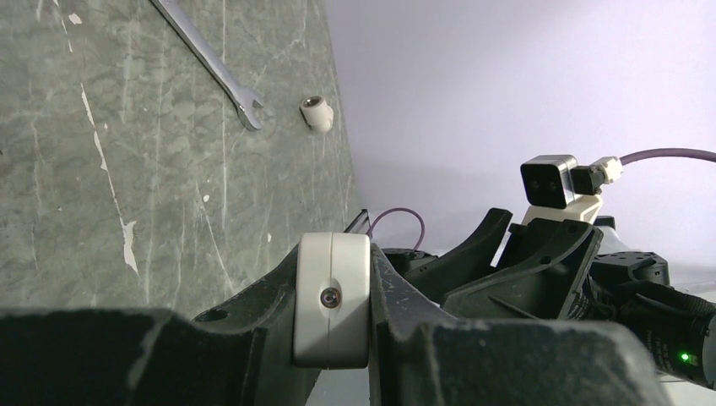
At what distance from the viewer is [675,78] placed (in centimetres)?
65.6

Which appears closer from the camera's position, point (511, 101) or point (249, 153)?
point (249, 153)

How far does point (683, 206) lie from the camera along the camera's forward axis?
0.725 m

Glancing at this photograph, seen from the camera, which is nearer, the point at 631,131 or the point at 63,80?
the point at 63,80

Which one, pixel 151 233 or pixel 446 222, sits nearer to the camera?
pixel 151 233

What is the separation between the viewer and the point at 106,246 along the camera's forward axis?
20.8 centimetres

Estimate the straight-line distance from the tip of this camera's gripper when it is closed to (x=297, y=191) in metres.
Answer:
0.347

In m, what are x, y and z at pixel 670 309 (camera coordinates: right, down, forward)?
(0.231, 0.076, 0.265)

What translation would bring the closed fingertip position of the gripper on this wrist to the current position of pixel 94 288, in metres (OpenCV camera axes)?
(-0.138, 0.028, 0.049)

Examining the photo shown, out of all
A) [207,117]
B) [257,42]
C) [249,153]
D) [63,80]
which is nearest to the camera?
[63,80]

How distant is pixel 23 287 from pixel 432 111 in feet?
2.334

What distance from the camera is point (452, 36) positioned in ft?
2.365

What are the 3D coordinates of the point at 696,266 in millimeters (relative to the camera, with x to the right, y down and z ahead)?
(706, 128, 751)

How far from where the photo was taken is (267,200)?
401 millimetres

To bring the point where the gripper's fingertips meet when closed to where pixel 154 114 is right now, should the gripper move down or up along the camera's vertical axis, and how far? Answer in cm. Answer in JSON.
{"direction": "up", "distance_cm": 8.2}

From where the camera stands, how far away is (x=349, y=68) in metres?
0.781

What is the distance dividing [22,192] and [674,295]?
0.424 meters

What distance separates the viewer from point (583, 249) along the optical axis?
0.254 metres

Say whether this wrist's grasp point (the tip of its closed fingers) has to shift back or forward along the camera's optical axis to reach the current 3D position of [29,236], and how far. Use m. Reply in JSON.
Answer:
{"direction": "forward", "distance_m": 0.022}

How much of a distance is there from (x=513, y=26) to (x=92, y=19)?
69.9cm

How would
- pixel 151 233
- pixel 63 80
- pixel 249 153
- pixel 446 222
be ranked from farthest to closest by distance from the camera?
pixel 446 222
pixel 249 153
pixel 151 233
pixel 63 80

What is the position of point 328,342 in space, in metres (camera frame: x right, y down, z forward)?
(-0.007, 0.033, 0.088)

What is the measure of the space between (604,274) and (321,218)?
0.365 meters

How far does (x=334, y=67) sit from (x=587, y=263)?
2.065 ft

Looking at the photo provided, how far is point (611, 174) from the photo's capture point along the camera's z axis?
0.288 meters

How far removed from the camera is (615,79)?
26.57 inches

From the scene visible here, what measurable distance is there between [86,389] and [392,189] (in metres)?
0.799
